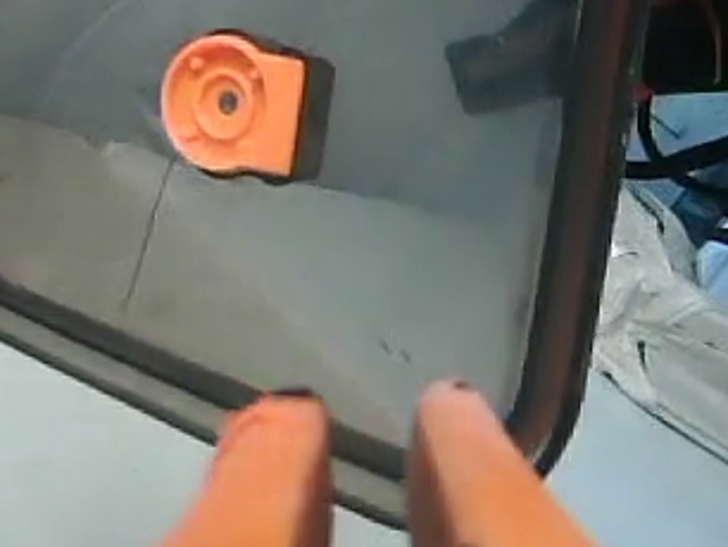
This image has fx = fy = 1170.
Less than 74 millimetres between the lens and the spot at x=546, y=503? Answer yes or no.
No

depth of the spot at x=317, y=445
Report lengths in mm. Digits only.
105

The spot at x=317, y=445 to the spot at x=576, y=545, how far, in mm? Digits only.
26

